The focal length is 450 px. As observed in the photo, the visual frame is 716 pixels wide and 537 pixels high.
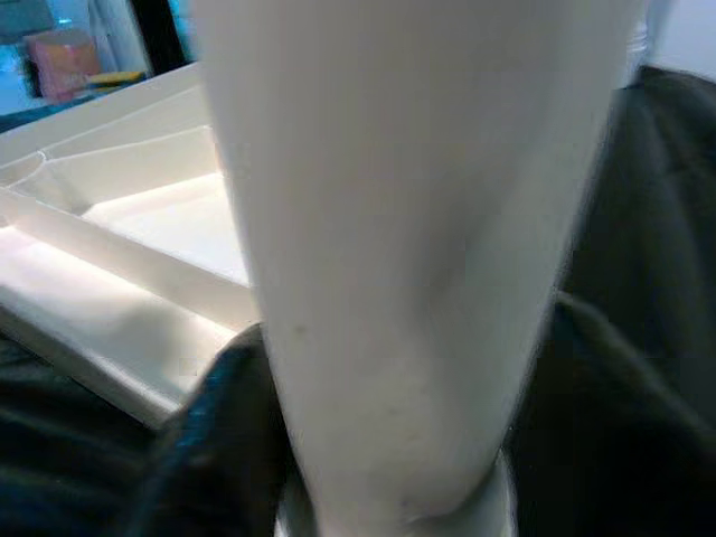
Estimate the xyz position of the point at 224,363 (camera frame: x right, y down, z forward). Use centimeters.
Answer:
(-2.0, 1.5, 6.6)

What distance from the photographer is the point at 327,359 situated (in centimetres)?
5.5

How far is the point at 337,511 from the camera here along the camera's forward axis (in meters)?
0.068

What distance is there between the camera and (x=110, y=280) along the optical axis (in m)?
0.217

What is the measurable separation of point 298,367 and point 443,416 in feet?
0.063

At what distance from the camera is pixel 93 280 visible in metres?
0.218

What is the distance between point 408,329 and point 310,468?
0.029 meters

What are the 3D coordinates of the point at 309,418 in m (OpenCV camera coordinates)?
(-0.007, 0.021, 0.060)

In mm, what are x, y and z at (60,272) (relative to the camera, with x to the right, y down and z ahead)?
(-151, 5, 224)

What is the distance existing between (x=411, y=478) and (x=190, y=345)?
0.440 feet

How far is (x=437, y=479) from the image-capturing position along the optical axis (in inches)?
2.44

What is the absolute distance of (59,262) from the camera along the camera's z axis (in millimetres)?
230

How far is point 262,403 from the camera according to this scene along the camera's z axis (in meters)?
0.062

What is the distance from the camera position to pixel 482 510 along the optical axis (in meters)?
0.066

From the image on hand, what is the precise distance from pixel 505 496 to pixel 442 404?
2.4cm

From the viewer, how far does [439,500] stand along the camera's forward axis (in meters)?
0.064
